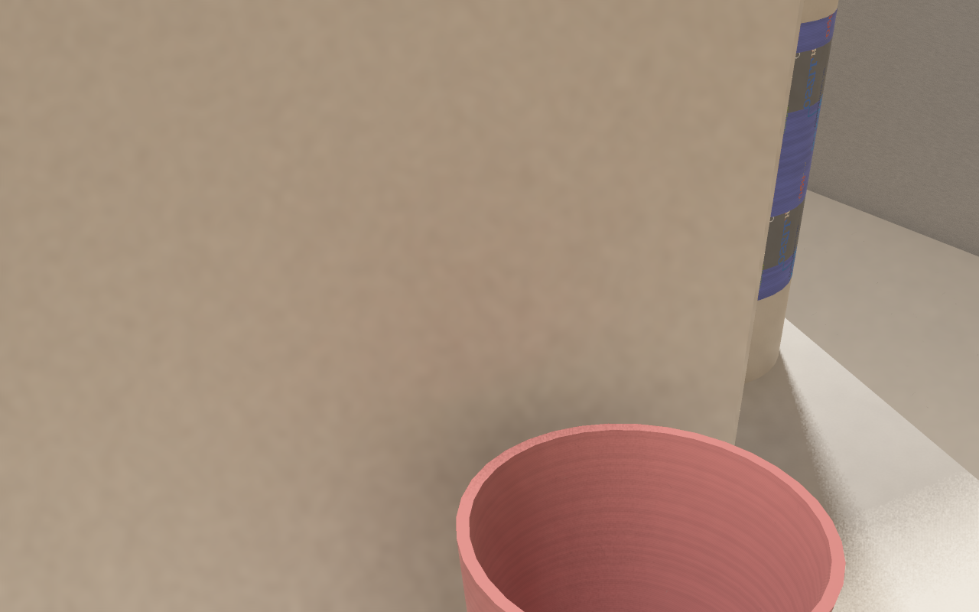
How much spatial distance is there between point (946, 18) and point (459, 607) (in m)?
2.73

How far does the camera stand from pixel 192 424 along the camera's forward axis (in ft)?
0.94

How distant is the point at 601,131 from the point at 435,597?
14.0cm

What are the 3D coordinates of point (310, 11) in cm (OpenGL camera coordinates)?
(-3.7, 6.1, -25.8)

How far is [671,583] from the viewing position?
0.34m

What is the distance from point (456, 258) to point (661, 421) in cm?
10.0

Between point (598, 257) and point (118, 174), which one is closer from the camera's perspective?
point (118, 174)

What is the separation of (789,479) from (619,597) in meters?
0.06

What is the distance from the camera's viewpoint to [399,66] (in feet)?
0.90

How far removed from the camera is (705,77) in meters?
0.32

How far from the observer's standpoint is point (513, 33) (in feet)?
0.94

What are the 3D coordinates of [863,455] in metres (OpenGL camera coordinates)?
(0.146, -0.058, -0.485)

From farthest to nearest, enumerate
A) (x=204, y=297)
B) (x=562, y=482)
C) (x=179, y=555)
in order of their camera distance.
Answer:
(x=562, y=482) → (x=179, y=555) → (x=204, y=297)

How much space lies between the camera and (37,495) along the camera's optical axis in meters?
0.27

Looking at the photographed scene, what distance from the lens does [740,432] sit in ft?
1.63

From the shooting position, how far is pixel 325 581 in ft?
1.08

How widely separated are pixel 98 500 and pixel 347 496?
0.213 ft

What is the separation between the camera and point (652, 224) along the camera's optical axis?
1.100 ft

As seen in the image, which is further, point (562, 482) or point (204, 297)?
point (562, 482)

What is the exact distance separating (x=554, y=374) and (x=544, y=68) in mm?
88

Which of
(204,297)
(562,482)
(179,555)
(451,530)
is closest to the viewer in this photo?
(204,297)

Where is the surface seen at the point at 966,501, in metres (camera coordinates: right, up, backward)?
(0.177, -0.072, -0.461)
